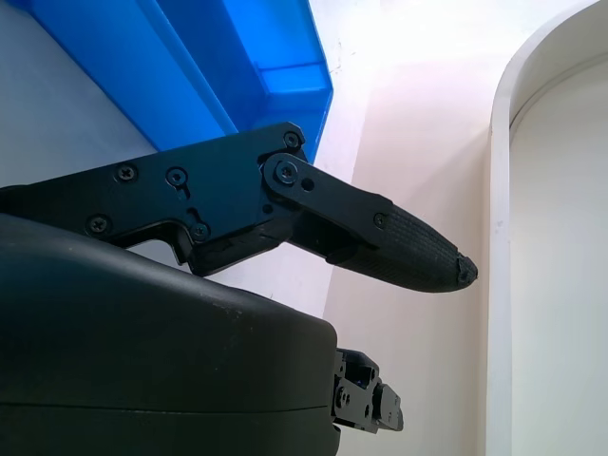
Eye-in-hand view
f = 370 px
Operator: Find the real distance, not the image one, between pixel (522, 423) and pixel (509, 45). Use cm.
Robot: About 84.9 centimetres apart.
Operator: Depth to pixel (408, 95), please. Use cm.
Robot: Depth: 97.5 centimetres.
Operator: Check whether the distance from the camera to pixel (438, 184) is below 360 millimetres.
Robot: no
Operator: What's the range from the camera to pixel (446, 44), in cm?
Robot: It's 98.0 centimetres away.
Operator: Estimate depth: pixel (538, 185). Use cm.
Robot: Around 76.8 centimetres.
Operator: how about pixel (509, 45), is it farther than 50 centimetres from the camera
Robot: yes
